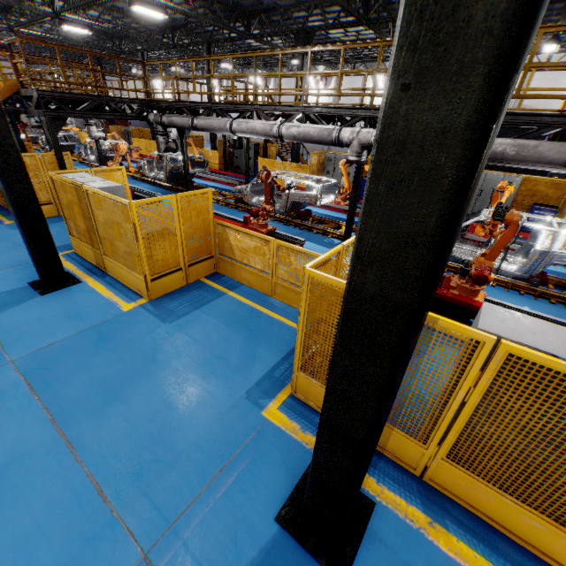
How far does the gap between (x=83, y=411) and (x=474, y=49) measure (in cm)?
537

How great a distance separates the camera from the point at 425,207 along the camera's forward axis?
4.08 ft

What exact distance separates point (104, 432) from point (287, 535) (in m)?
2.66

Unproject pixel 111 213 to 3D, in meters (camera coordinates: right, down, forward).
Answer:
(-3.68, -1.49, 6.08)

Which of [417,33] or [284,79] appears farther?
[284,79]

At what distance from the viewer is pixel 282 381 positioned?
4727 millimetres

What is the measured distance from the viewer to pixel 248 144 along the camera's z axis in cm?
1480

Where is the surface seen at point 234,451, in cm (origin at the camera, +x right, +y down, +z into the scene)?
(-63, 220, 370)

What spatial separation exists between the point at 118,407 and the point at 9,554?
1645mm

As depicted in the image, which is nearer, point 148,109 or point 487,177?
point 148,109

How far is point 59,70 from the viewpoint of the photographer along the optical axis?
15852 mm

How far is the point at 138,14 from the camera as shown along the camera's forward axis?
725 inches

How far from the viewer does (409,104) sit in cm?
114

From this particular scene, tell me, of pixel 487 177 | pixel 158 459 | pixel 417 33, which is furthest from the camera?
pixel 487 177

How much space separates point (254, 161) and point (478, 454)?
21.4 meters

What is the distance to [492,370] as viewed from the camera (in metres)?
2.55

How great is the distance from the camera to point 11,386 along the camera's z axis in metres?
4.34

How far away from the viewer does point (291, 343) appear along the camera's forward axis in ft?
18.2

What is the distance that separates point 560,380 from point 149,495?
428 cm

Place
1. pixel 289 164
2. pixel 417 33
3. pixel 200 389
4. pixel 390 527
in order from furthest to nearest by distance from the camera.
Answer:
pixel 289 164 > pixel 200 389 > pixel 390 527 > pixel 417 33

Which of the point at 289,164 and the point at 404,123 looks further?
the point at 289,164

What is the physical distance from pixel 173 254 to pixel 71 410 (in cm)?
362

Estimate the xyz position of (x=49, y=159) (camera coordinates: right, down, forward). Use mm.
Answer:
(-8582, -4543, 10422)
